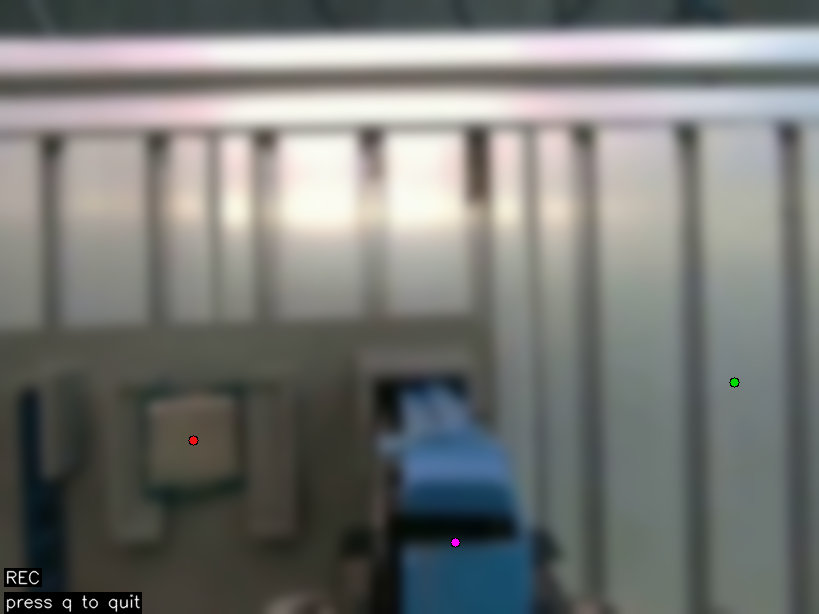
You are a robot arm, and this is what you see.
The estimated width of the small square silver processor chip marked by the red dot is 3.2 centimetres.
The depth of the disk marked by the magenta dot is 12.2 centimetres.
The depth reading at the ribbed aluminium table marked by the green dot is 27.9 centimetres.
